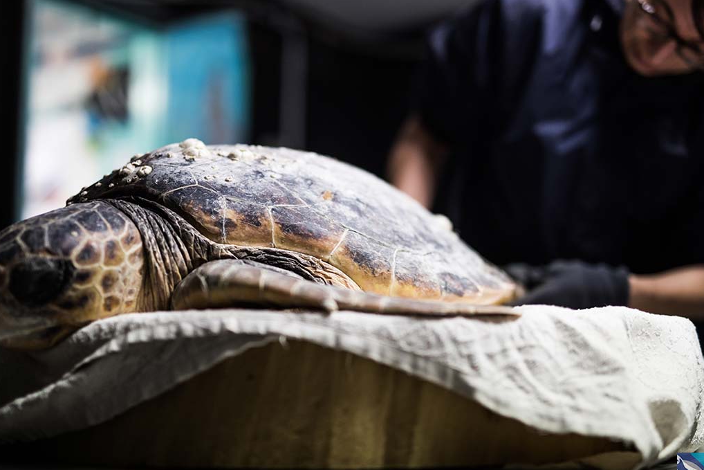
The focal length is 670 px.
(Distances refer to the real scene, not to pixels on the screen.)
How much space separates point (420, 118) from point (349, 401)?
4.58 feet

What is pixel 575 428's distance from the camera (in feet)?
1.86

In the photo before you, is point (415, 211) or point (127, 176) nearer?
point (127, 176)

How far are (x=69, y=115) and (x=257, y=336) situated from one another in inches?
68.1

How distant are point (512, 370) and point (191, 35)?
6.61ft

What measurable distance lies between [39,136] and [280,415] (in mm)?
1588

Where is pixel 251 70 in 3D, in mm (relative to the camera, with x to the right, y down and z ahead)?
(-368, -600, 2458)

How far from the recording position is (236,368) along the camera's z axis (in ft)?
1.90

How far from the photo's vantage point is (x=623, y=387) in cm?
59

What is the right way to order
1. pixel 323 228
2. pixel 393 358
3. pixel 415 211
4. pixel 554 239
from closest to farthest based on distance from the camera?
pixel 393 358
pixel 323 228
pixel 415 211
pixel 554 239

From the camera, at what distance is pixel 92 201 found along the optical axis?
0.81 meters

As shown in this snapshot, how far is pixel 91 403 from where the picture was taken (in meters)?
0.60

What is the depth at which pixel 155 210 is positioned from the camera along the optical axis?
772 mm

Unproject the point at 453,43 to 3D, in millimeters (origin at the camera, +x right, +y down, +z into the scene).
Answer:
(274, -516, 1825)

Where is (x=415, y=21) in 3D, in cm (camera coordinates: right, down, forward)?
(23, -77, 245)

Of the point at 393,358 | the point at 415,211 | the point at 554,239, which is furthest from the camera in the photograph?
the point at 554,239

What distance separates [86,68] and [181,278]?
1.59 m

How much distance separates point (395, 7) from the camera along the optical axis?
2338mm

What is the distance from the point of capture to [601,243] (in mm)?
1620

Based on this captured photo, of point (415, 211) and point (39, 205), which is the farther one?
point (39, 205)

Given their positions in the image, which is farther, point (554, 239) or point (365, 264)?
point (554, 239)

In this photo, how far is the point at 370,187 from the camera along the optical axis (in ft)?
3.15

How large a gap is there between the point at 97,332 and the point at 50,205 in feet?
3.75
